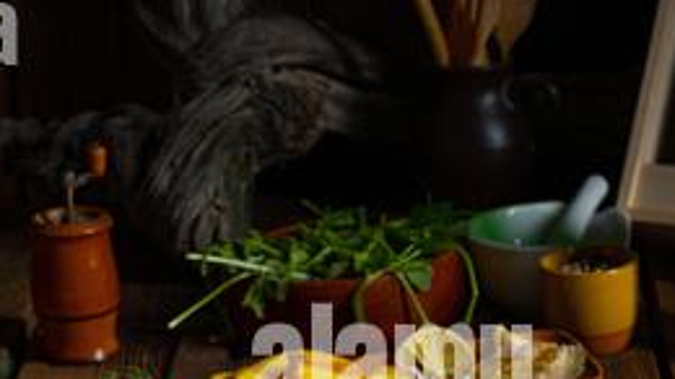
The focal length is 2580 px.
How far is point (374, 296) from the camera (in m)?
1.723
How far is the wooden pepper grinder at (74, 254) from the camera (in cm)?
170.7
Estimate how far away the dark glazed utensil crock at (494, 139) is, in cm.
190.3
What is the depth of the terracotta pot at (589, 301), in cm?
170.0
